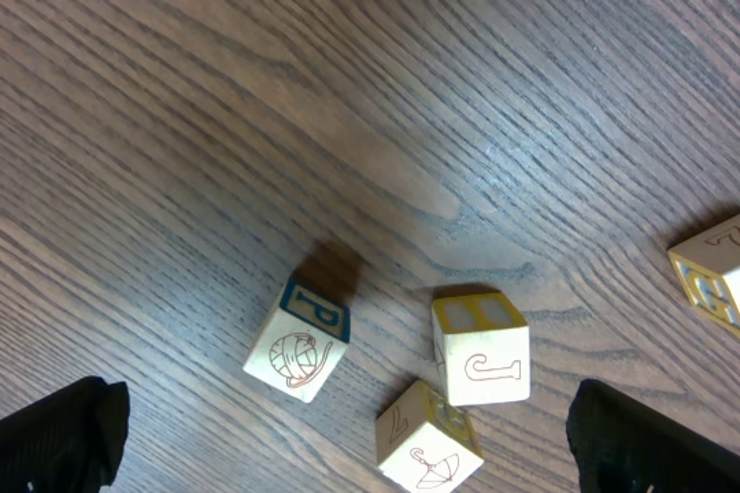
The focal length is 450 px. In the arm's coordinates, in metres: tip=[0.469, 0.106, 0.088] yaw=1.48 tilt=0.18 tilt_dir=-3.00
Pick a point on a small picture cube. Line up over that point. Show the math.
Small picture cube: at (299, 347)
Going straight down, the gripper lands at: (337, 266)
Error right in the picture ≈ -0.013 m
Error up in the picture ≈ -0.021 m
Picture right, in the arm's axes = (cos(yaw), sin(yaw)) = (cos(1.48), sin(1.48)) = (0.091, 0.996)
Picture up, in the arm's axes = (-sin(yaw), cos(yaw)) = (-0.996, 0.091)
Move = error right * picture right + error up * picture up = -0.013 * (0.091, 0.996) + (-0.021) * (-0.996, 0.091) = (0.020, -0.015) m
Goal = tip + move = (0.469, 0.106) + (0.020, -0.015) = (0.489, 0.091) m
Distance to move = sqrt(0.020^2 + (-0.015)^2) = 0.025 m
Lined up before the move (within 0.02 m)? 0.025 >= 0.02, so no
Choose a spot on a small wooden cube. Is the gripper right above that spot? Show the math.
Small wooden cube: at (480, 323)
Going straight down, the gripper lands at: (337, 266)
Error right in the picture ≈ 0.052 m
Error up in the picture ≈ -0.012 m
Picture right, in the arm's axes = (cos(yaw), sin(yaw)) = (cos(1.48), sin(1.48)) = (0.091, 0.996)
Picture up, in the arm's axes = (-sin(yaw), cos(yaw)) = (-0.996, 0.091)
Move = error right * picture right + error up * picture up = 0.052 * (0.091, 0.996) + (-0.012) * (-0.996, 0.091) = (0.017, 0.051) m
Goal = tip + move = (0.469, 0.106) + (0.017, 0.051) = (0.486, 0.157) m
Distance to move = sqrt(0.017^2 + 0.051^2) = 0.054 m
Lined up (within 0.02 m)? 0.054 >= 0.02, so no
